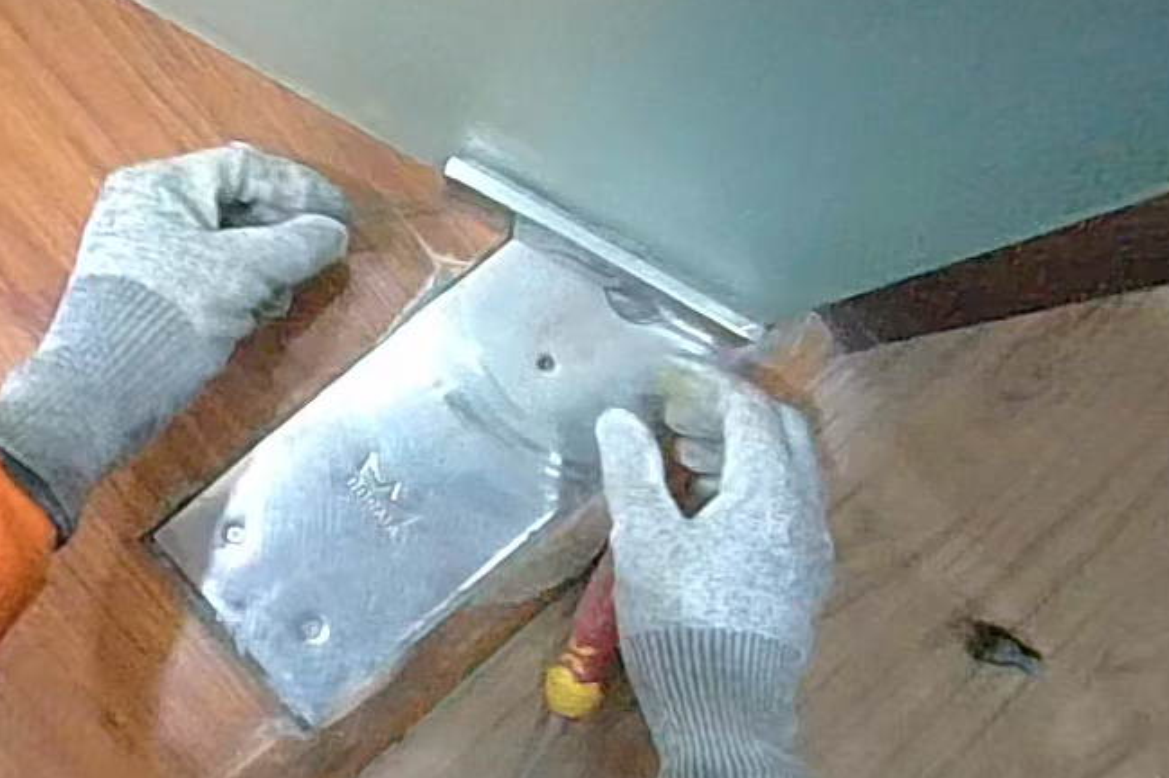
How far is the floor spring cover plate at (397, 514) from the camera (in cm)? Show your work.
Edges: (259, 676), (679, 329)
Physical size ≈ 26.5 cm
Apparent size = √((679 − 259)² + (676 − 329)²) = 545 px
Focal length ≈ 1040 px
Depth = focal length × physical size / apparent size = 1040 × 26.5 / 545 = 50.6 cm
